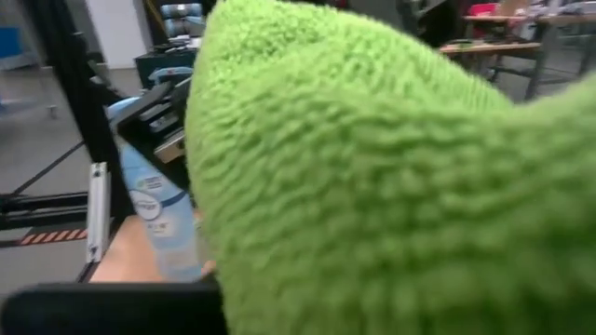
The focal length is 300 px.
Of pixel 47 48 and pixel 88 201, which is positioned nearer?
pixel 47 48

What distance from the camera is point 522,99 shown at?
3.18 metres

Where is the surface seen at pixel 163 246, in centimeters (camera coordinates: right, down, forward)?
(-16.1, 9.2, 35.5)

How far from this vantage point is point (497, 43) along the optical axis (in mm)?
2882

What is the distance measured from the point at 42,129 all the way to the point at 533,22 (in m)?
5.11

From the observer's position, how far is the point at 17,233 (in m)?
0.50

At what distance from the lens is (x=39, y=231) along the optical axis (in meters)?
0.50

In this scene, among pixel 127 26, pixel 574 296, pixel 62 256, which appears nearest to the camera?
pixel 574 296

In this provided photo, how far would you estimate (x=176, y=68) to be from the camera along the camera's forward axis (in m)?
2.21

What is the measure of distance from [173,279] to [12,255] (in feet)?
0.93

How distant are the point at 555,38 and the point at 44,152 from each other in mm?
4844

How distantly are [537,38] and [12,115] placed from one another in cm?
586.8

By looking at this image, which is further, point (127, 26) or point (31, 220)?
point (127, 26)

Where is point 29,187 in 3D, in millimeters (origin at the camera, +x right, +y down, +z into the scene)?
(-2091, 145, 2306)

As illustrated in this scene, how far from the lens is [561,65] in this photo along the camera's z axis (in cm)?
308.6

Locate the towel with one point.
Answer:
(372,187)

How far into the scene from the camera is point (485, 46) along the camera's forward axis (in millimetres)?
2779

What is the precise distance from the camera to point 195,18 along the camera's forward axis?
2151mm
